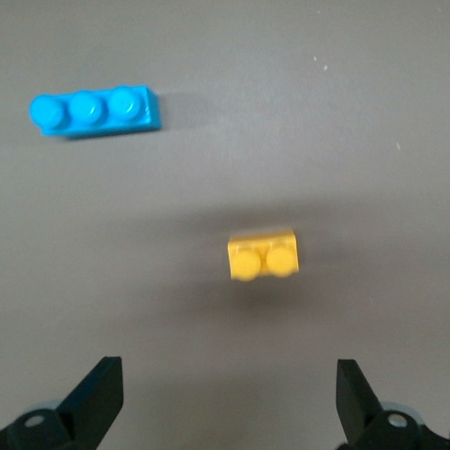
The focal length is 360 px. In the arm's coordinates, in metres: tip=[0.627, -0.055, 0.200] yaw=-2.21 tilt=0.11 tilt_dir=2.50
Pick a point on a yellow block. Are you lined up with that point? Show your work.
Yellow block: pixel (258, 255)
Going straight down, the gripper lands at: (242, 262)
Error right in the image: about 0.014 m
Error up in the image: about 0.006 m
Image right, in the arm's axes = (cos(yaw), sin(yaw)) = (cos(-2.21), sin(-2.21)) = (-0.597, -0.803)
Image up, in the arm's axes = (-sin(yaw), cos(yaw)) = (0.803, -0.597)
Move = error right * image right + error up * image up = 0.014 * (-0.597, -0.803) + 0.006 * (0.803, -0.597) = (-0.004, -0.015) m
New position = tip + move = (0.627, -0.055) + (-0.004, -0.015) = (0.623, -0.070) m
Distance to move = sqrt((-0.004)^2 + (-0.015)^2) = 0.016 m
Lined up (within 0.02 m)? 0.016 < 0.02, so yes
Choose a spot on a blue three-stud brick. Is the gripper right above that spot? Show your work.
Blue three-stud brick: pixel (121, 110)
Going straight down, the gripper lands at: (242, 262)
Error right in the image: about -0.094 m
Error up in the image: about 0.132 m
Image right, in the arm's axes = (cos(yaw), sin(yaw)) = (cos(-2.21), sin(-2.21)) = (-0.597, -0.803)
Image up, in the arm's axes = (-sin(yaw), cos(yaw)) = (0.803, -0.597)
Move = error right * image right + error up * image up = -0.094 * (-0.597, -0.803) + 0.132 * (0.803, -0.597) = (0.162, -0.003) m
New position = tip + move = (0.627, -0.055) + (0.162, -0.003) = (0.789, -0.058) m
Distance to move = sqrt(0.162^2 + (-0.003)^2) = 0.162 m
Lined up (within 0.02 m)? 0.162 >= 0.02, so no
